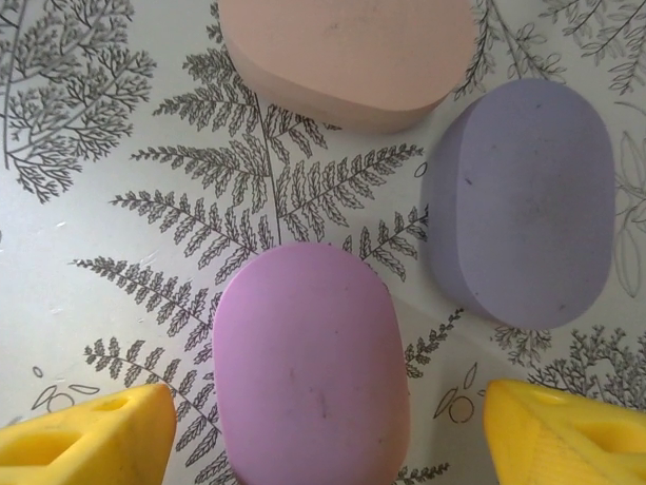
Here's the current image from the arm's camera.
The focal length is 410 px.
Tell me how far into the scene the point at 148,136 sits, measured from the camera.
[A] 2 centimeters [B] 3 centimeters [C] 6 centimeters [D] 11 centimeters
D

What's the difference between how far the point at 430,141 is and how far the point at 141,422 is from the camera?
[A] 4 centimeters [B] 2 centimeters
A

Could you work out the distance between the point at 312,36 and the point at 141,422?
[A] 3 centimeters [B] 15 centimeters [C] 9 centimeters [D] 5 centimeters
C

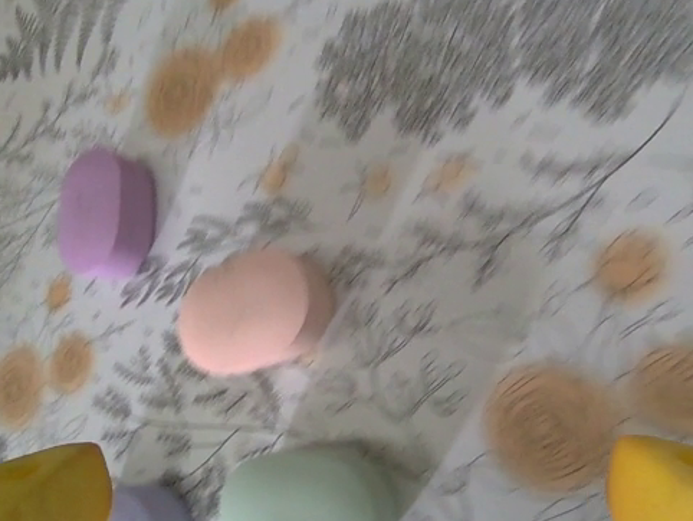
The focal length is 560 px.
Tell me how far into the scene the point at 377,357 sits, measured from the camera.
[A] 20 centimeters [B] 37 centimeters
A

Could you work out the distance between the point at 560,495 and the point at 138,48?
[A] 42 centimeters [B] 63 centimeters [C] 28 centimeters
C

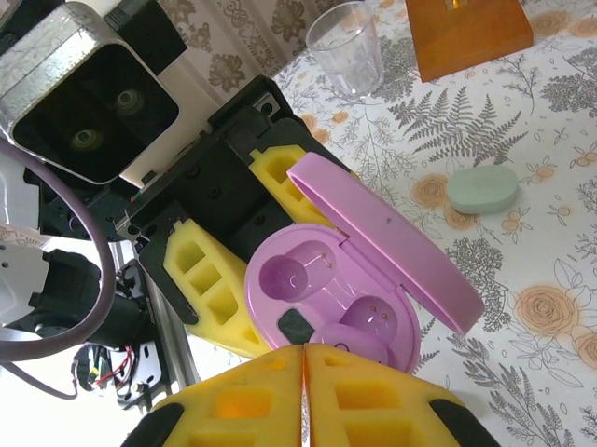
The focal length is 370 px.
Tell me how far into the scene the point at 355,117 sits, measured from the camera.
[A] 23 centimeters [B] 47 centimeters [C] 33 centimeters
B

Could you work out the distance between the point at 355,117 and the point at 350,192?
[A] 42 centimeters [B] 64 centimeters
A

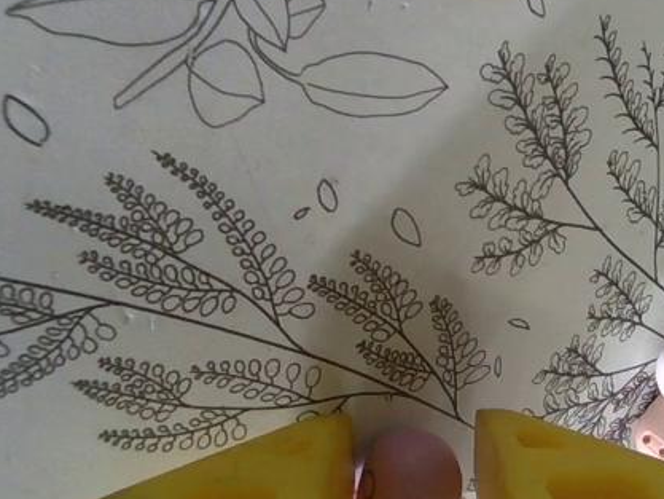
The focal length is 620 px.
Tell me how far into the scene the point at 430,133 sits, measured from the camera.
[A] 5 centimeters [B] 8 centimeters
B

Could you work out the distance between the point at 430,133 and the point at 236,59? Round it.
3 centimeters

